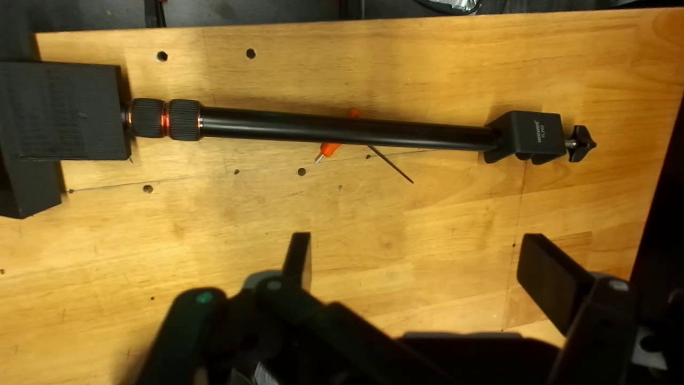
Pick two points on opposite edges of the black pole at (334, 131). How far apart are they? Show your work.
True size ≈ 51.2 cm
Opposite edges: (129, 124), (592, 140)
Size in pixels = √((592 − 129)² + (140 − 124)²) = 463 px
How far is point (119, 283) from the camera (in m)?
0.43
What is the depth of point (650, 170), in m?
0.56
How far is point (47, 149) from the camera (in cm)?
32.7
